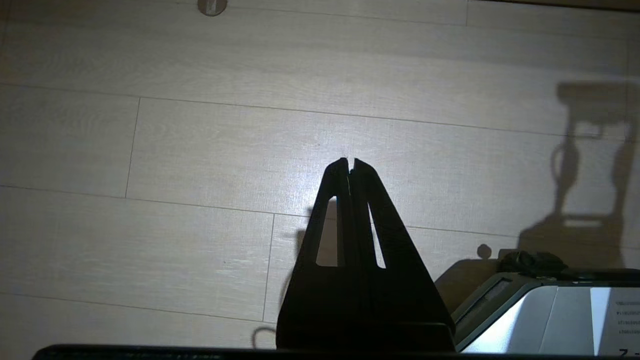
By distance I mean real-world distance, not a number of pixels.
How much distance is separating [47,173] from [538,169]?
36.87 inches

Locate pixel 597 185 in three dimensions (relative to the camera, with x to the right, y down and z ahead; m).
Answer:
(0.512, 0.003, 0.592)

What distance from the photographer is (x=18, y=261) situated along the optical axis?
61.5 centimetres

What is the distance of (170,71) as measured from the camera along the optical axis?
0.63 meters

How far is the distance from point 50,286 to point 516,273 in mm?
789

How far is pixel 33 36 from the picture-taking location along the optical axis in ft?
2.11

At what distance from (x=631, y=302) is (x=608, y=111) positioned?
0.43 meters

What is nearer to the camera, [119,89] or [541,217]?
[541,217]

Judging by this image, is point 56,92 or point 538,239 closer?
point 538,239

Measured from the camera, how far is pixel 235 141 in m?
0.62

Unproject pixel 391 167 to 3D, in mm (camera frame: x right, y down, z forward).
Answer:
(132, -31, 605)

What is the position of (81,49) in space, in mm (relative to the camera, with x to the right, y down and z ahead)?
(-474, -267, 638)

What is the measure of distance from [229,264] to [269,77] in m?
0.36

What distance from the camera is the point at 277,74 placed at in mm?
625

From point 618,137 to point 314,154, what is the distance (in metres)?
0.57

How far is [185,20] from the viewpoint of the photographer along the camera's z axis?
0.64m

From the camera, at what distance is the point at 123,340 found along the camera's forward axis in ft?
1.98

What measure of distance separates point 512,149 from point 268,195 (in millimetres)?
462

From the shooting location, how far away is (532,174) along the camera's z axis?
59.7 centimetres

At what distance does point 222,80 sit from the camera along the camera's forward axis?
627 millimetres

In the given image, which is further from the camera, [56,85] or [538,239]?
[56,85]
